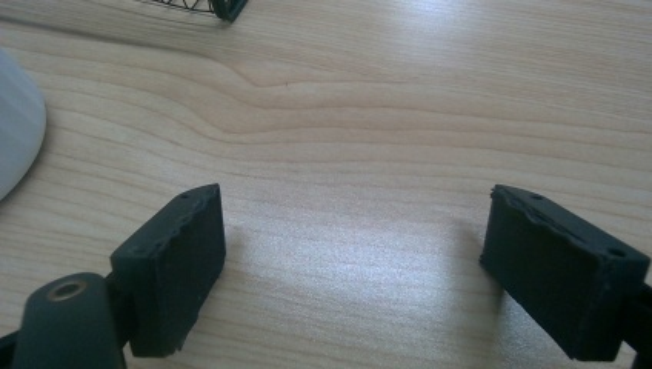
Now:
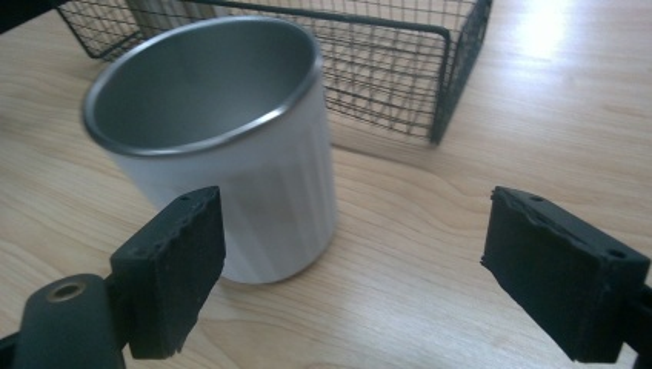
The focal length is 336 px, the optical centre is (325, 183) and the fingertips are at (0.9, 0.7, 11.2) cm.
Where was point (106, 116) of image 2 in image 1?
out of view
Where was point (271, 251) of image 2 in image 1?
out of view
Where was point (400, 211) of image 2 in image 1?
[158, 118]
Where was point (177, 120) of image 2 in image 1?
out of view
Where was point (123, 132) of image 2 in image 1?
out of view
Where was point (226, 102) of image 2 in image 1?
out of view
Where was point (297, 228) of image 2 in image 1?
out of view
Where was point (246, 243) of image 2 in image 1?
out of view
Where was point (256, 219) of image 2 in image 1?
out of view
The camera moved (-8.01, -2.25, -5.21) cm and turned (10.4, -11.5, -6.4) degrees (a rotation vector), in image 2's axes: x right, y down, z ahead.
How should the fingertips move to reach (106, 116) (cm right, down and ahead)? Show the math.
Same point in image 1: out of view, so can't triangulate
Depth: about 11.9 cm
Right of the camera = (x - centre x) * depth / focal length = (106 - 325) * 11.9 / 336 = -7.8 cm
Down from the camera = (y - centre y) * depth / focal length = (116 - 183) * 11.9 / 336 = -2.4 cm
Offset = (right, down, depth) - fingertips = (-7.8, -2.4, 11.9) - (0.9, 0.7, 11.2) = (-8.7, -3.1, 0.7) cm
If I closed now, would that point be between the fingertips? no
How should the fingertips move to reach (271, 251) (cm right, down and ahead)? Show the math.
Same point in image 1: out of view, so can't triangulate
Depth: about 14.3 cm
Right of the camera = (x - centre x) * depth / focal length = (271 - 325) * 14.3 / 336 = -2.3 cm
Down from the camera = (y - centre y) * depth / focal length = (251 - 183) * 14.3 / 336 = 2.9 cm
Offset = (right, down, depth) - fingertips = (-2.3, 2.9, 14.3) - (0.9, 0.7, 11.2) = (-3.2, 2.2, 3.1) cm
If I closed now, would that point be between the fingertips? no
